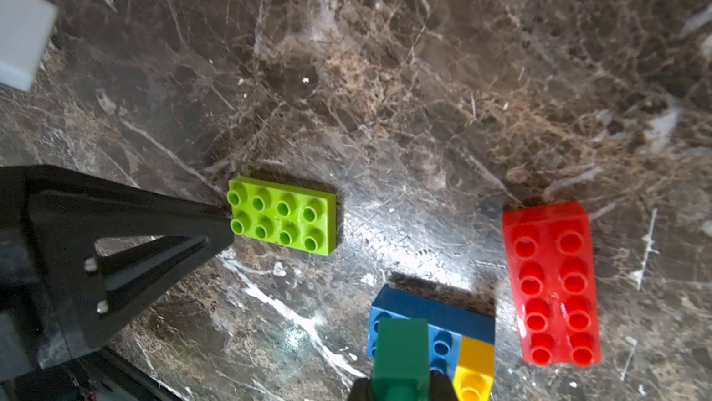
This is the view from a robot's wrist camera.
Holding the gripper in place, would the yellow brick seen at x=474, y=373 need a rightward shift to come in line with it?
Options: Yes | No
No
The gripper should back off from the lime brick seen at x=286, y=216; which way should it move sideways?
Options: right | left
right
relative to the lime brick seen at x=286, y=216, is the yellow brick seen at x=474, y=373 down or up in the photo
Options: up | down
down
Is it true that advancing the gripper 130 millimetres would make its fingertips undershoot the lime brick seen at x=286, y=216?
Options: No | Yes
No
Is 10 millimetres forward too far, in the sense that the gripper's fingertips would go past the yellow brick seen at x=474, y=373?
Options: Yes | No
No
